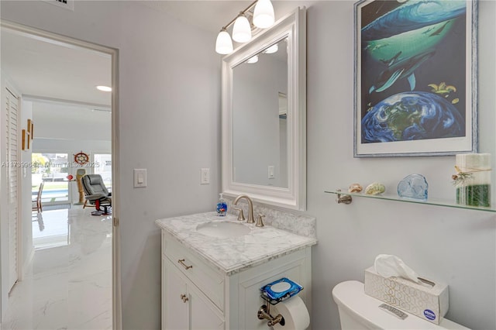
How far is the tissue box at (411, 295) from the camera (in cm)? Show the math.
Edges: (364, 273), (448, 308)
Actual size ≈ 31.2 cm
Apparent size = √((448 - 364)² + (308 - 273)²) = 91 px
Focal length ≈ 230 px
Depth = focal length · actual size / apparent size = 230 · 31.2 / 91 = 78.9 cm
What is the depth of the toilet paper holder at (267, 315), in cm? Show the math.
Edges: (259, 308), (283, 325)
Actual size ≈ 12.8 cm
Apparent size = √((283 - 259)² + (325 - 308)²) = 29 px
Depth = focal length · actual size / apparent size = 230 · 12.8 / 29 = 101.5 cm
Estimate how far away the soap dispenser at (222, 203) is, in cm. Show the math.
Edges: (221, 193), (221, 216)
Actual size ≈ 17.5 cm
Apparent size = 216 - 193 = 23 px
Depth = focal length · actual size / apparent size = 230 · 17.5 / 23 = 175.0 cm
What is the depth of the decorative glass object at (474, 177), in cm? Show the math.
Edges: (471, 152), (471, 206)
Actual size ≈ 16.3 cm
Apparent size = 206 - 152 = 54 px
Depth = focal length · actual size / apparent size = 230 · 16.3 / 54 = 69.4 cm
